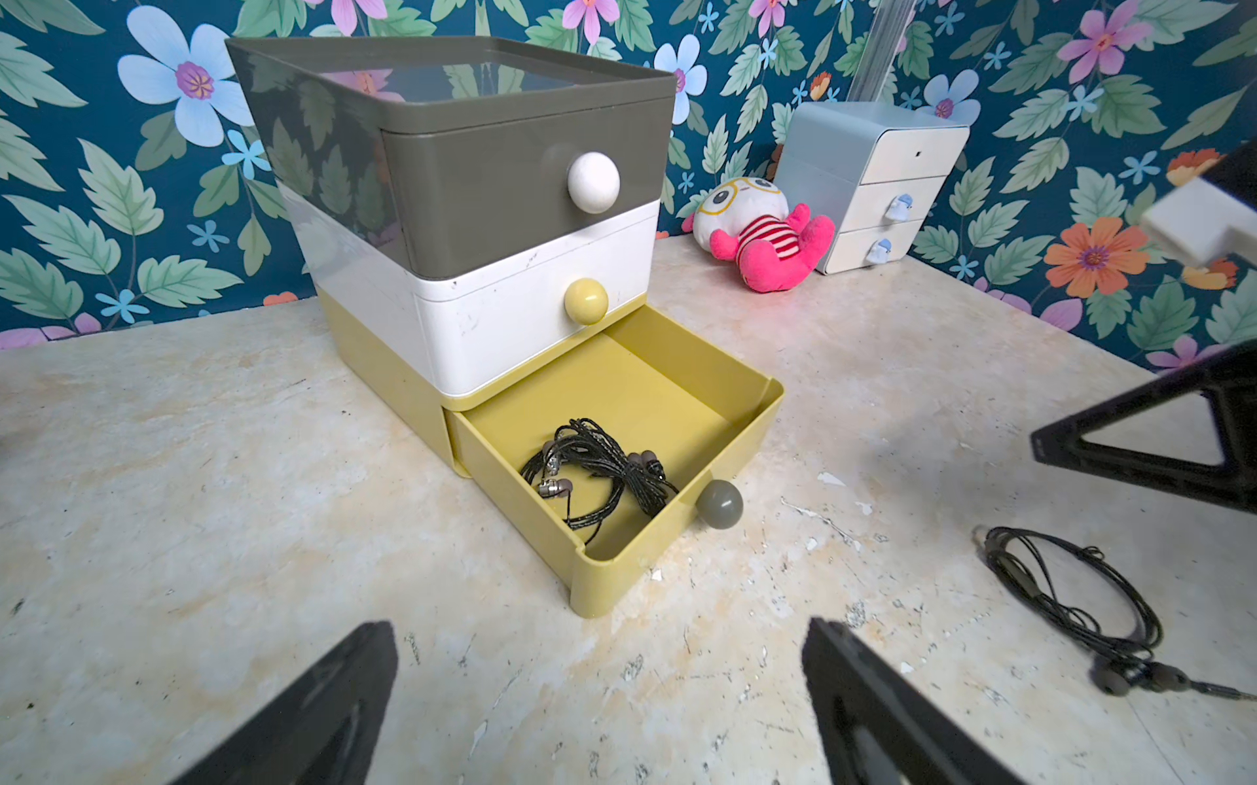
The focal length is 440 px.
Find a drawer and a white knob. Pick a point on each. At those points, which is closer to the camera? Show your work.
Drawer: at (914, 154), depth ≈ 52.0 cm
White knob: at (591, 175), depth ≈ 23.0 cm
Compare the depths: 23.0 < 52.0
Answer: white knob
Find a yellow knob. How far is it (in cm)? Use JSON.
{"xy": [586, 296], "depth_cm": 27.8}
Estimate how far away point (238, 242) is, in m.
0.440
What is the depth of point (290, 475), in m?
0.306
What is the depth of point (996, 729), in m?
0.226
